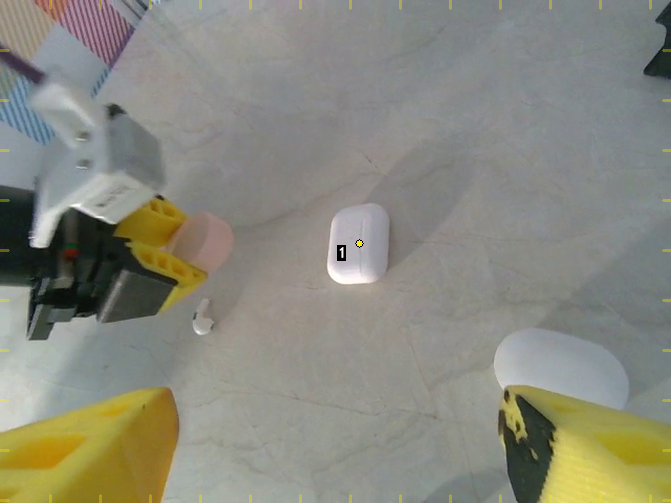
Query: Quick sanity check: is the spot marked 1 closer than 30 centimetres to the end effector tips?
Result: yes
